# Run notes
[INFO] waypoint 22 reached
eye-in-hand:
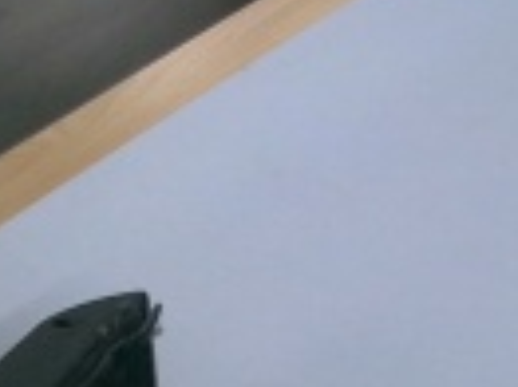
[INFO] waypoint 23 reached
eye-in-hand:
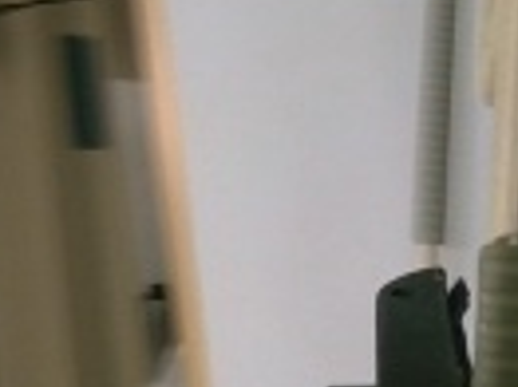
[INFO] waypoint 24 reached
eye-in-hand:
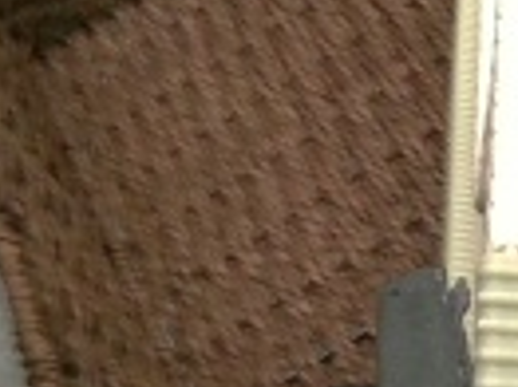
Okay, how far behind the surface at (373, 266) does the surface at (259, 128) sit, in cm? Roughly 4.5 centimetres
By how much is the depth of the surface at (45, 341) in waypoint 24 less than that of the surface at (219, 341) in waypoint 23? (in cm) 30.3 centimetres
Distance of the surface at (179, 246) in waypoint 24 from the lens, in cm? Roughly 28.0 centimetres
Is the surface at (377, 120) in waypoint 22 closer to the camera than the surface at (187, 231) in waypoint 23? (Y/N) Y
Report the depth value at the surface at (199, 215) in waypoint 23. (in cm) Roughly 51.4 centimetres
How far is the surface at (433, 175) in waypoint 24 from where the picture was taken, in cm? Roughly 25.9 centimetres
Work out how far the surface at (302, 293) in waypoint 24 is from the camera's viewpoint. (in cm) Roughly 25.4 centimetres
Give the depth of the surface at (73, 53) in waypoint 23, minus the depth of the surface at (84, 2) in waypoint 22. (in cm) -43.4 centimetres
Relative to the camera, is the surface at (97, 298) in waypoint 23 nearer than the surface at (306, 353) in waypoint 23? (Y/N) N
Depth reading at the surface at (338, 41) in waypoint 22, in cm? Roughly 51.8 centimetres
